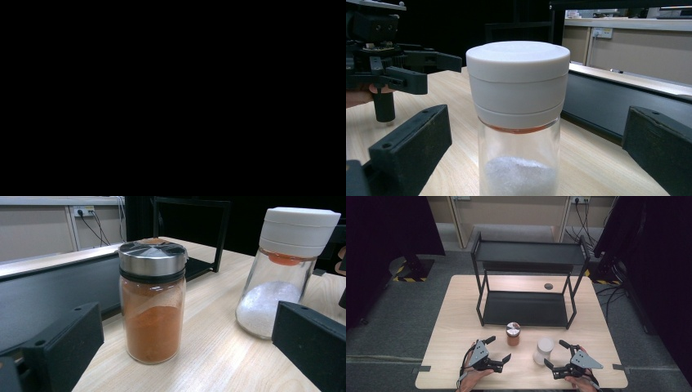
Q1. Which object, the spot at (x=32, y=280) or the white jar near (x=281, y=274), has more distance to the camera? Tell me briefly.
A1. Looks like the spot at (x=32, y=280).

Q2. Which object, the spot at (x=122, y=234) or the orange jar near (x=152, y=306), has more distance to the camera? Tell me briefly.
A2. Looks like the spot at (x=122, y=234).

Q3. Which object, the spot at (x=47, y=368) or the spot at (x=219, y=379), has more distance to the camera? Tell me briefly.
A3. Looks like the spot at (x=219, y=379).

